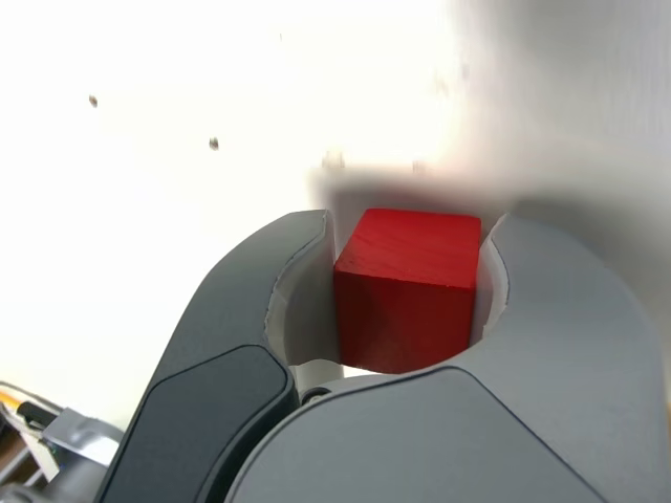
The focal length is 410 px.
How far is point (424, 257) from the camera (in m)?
0.116
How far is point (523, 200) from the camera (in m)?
0.132
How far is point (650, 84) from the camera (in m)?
0.105
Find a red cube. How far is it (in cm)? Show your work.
Pixel: (404, 271)
Opposite edges: (334, 286), (474, 298)
Span in the image = √((474 - 334)² + (298 - 286)²) = 141 px
Actual span ≈ 3.7 cm
Depth = focal length × actual span / span in the image = 410 × 3.7 / 141 = 10.8 cm
